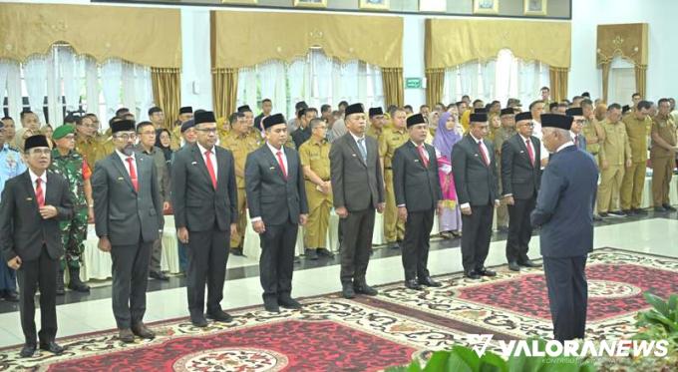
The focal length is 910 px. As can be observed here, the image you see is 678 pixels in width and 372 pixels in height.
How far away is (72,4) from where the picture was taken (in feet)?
43.7

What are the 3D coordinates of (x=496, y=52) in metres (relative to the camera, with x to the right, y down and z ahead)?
(3.21, -2.73, 18.56)

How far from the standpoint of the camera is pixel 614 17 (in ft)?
69.4

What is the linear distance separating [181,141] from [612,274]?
18.2ft

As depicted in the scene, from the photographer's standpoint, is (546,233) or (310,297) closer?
(546,233)

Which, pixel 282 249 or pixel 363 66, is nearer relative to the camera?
pixel 282 249

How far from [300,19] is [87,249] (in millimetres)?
7561

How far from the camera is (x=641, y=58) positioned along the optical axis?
20734mm

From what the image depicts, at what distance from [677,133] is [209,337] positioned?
1108 cm

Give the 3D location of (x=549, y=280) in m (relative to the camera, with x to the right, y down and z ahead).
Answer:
(1.47, 0.66, 6.34)

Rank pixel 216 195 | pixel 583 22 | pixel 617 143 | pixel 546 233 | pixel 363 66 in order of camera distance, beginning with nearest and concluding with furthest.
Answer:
pixel 546 233, pixel 216 195, pixel 617 143, pixel 363 66, pixel 583 22

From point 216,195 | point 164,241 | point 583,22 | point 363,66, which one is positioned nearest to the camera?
point 216,195

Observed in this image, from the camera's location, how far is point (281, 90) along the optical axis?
51.5ft

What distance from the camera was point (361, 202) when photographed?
332 inches

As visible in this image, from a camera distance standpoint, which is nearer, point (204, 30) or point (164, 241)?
point (164, 241)

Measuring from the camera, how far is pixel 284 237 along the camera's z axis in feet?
26.5

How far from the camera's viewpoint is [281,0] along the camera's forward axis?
50.9ft

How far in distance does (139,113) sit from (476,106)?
5.88 meters

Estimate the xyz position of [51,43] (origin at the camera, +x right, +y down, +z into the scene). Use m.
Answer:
(-4.16, -2.06, 13.11)

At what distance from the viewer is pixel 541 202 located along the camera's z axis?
6.22 meters

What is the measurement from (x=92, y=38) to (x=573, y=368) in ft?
39.5

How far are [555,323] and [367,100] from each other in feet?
35.8

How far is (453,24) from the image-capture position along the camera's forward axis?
17828mm
